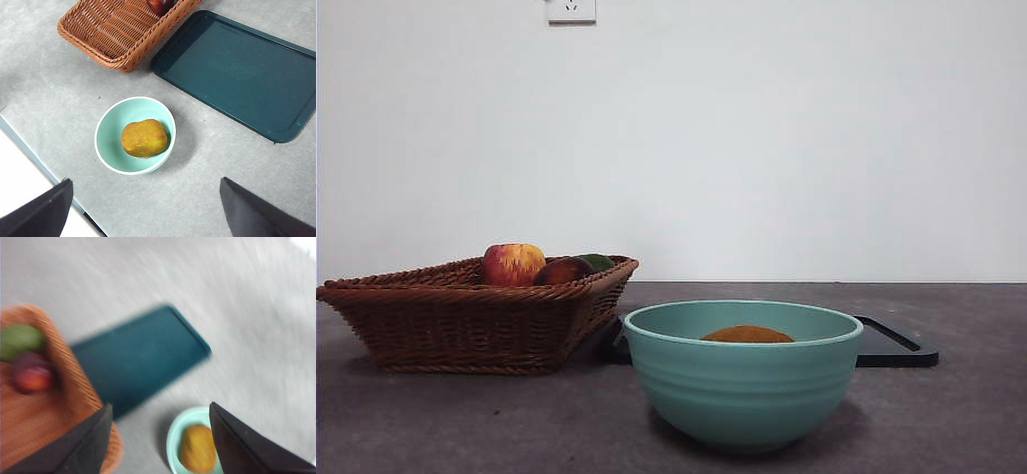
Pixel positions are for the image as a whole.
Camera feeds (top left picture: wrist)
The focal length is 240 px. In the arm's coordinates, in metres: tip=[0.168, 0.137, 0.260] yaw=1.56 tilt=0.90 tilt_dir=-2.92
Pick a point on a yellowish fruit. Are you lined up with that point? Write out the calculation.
Yellowish fruit: at (144, 138)
Going straight down, the gripper lands at: (194, 232)
Gap right in the image ≈ -0.054 m
Gap up in the image ≈ 0.120 m
Image right, in the arm's axes = (cos(yaw), sin(yaw)) = (cos(1.56), sin(1.56)) = (0.011, 1.000)
Image up, in the arm's axes = (-sin(yaw), cos(yaw)) = (-1.000, 0.011)
Move = gap right · image right + gap up · image up = -0.054 · (0.011, 1.000) + 0.120 · (-1.000, 0.011) = (-0.121, -0.053) m
Goal = tip + move = (0.168, 0.137) + (-0.121, -0.053) = (0.047, 0.084) m
Distance to move = √((-0.121)² + (-0.053)²) = 0.132 m
Lined up (within 0.02 m)? 0.132 ≥ 0.02, so no
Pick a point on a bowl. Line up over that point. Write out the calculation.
Bowl: at (104, 155)
Going straight down, the gripper lands at: (194, 232)
Gap right in the image ≈ -0.117 m
Gap up in the image ≈ 0.102 m
Image right, in the arm's axes = (cos(yaw), sin(yaw)) = (cos(1.56), sin(1.56)) = (0.011, 1.000)
Image up, in the arm's axes = (-sin(yaw), cos(yaw)) = (-1.000, 0.011)
Move = gap right · image right + gap up · image up = -0.117 · (0.011, 1.000) + 0.102 · (-1.000, 0.011) = (-0.103, -0.116) m
Goal = tip + move = (0.168, 0.137) + (-0.103, -0.116) = (0.065, 0.021) m
Distance to move = √((-0.103)² + (-0.116)²) = 0.155 m
Lined up to begin with (within 0.02 m)? 0.155 ≥ 0.02, so no
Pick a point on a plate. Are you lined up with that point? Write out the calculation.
Plate: at (234, 74)
Going straight down, the gripper lands at: (194, 232)
Gap right in the image ≈ 0.086 m
Gap up in the image ≈ 0.238 m
Image right, in the arm's axes = (cos(yaw), sin(yaw)) = (cos(1.56), sin(1.56)) = (0.011, 1.000)
Image up, in the arm's axes = (-sin(yaw), cos(yaw)) = (-1.000, 0.011)
Move = gap right · image right + gap up · image up = 0.086 · (0.011, 1.000) + 0.238 · (-1.000, 0.011) = (-0.237, 0.089) m
Goal = tip + move = (0.168, 0.137) + (-0.237, 0.089) = (-0.069, 0.226) m
Distance to move = √((-0.237)² + 0.089²) = 0.253 m
Lined up (within 0.02 m)? 0.253 ≥ 0.02, so no
